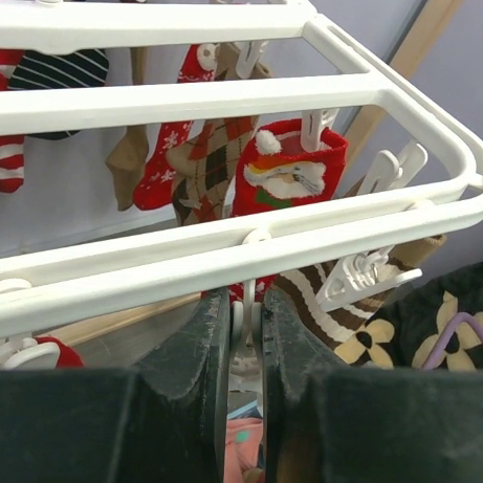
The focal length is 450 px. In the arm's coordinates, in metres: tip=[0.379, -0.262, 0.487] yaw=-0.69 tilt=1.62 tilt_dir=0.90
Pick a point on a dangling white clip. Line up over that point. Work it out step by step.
Dangling white clip: at (316, 119)
Where the gripper would land: (242, 297)
Offset right in the picture ≈ 0.048 m
Offset up in the picture ≈ 0.146 m
Picture right, in the arm's axes = (cos(yaw), sin(yaw)) = (cos(-0.69), sin(-0.69)) = (0.771, -0.637)
Picture up, in the arm's axes = (-sin(yaw), cos(yaw)) = (0.637, 0.771)
Move = offset right × picture right + offset up × picture up = 0.048 × (0.771, -0.637) + 0.146 × (0.637, 0.771) = (0.130, 0.082) m
New position = tip + move = (0.379, -0.262) + (0.130, 0.082) = (0.509, -0.180) m
Length of the move = √(0.130² + 0.082²) = 0.154 m
Already lined up (within 0.02 m)? 0.154 ≥ 0.02, so no
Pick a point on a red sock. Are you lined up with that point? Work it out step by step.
Red sock: at (150, 182)
Where the gripper would land: (242, 297)
Offset right in the picture ≈ -0.042 m
Offset up in the picture ≈ 0.321 m
Picture right, in the arm's axes = (cos(yaw), sin(yaw)) = (cos(-0.69), sin(-0.69)) = (0.771, -0.637)
Picture up, in the arm's axes = (-sin(yaw), cos(yaw)) = (0.637, 0.771)
Move = offset right × picture right + offset up × picture up = -0.042 × (0.771, -0.637) + 0.321 × (0.637, 0.771) = (0.172, 0.274) m
New position = tip + move = (0.379, -0.262) + (0.172, 0.274) = (0.551, 0.012) m
Length of the move = √(0.172² + 0.274²) = 0.324 m
Lined up (within 0.02 m)? 0.324 ≥ 0.02, so no
